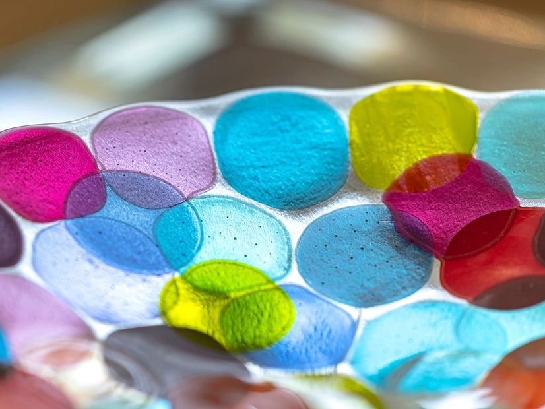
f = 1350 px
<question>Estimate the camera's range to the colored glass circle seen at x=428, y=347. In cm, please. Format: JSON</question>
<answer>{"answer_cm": 23}</answer>
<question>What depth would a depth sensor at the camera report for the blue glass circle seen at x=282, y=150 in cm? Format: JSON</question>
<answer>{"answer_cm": 25}</answer>
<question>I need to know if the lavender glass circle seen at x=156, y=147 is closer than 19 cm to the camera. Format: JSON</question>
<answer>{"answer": false}</answer>
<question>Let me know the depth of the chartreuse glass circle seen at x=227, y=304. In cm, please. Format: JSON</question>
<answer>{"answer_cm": 23}</answer>
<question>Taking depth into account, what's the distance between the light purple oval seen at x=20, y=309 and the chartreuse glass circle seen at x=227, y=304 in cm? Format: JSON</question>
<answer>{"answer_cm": 4}</answer>
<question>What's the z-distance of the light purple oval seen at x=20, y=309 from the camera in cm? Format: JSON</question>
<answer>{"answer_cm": 22}</answer>
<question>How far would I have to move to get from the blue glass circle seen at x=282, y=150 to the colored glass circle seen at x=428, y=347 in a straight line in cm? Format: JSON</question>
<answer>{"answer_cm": 5}</answer>
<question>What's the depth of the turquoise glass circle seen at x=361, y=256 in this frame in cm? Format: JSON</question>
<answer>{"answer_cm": 24}</answer>
